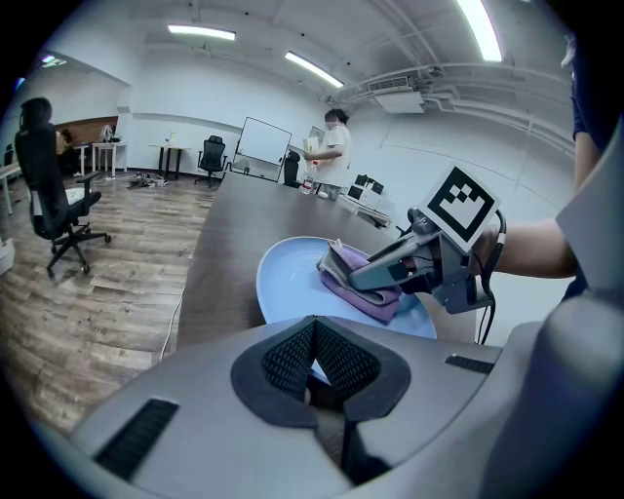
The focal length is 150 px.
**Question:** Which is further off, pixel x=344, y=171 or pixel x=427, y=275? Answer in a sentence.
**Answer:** Pixel x=344, y=171 is the more distant one.

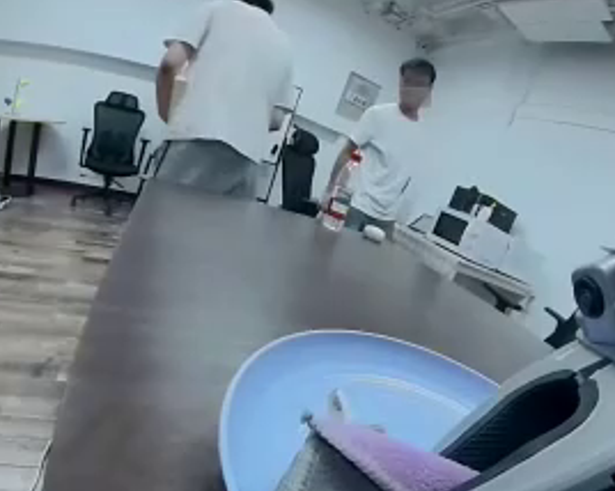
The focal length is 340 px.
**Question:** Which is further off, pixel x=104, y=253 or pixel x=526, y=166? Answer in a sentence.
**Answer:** Pixel x=526, y=166 is the more distant one.

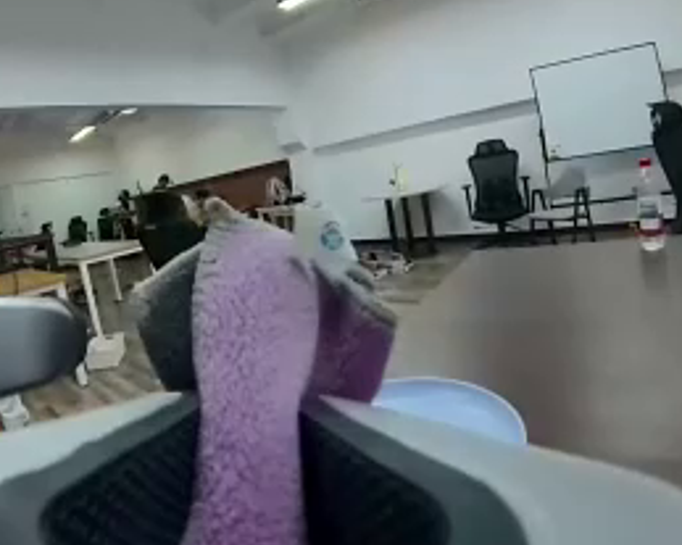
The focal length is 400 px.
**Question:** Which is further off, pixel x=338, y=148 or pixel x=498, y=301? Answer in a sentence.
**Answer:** Pixel x=338, y=148 is the more distant one.

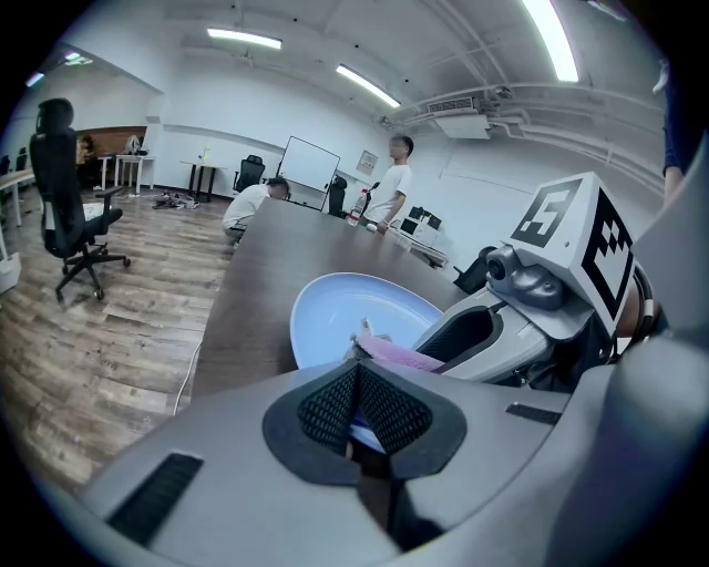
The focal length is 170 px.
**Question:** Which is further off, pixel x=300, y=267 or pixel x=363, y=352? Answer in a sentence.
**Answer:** Pixel x=300, y=267 is the more distant one.

